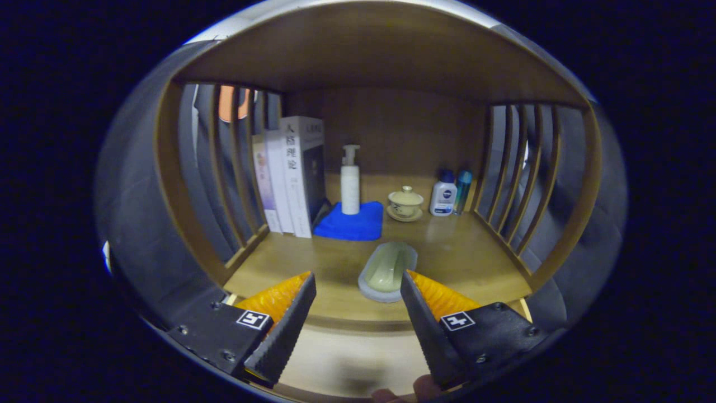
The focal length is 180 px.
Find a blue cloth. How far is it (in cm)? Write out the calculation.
Pixel: (359, 227)
Opposite edges: (321, 221), (382, 221)
Apparent size = 382 - 321 = 61 px
Actual size ~ 12.8 cm
Distance = focal length * actual size / apparent size = 180 * 12.8 / 61 = 37.8 cm
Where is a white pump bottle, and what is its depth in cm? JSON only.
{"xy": [349, 169], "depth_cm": 38.4}
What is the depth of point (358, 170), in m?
0.391
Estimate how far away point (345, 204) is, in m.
0.408
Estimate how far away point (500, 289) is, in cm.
18.9
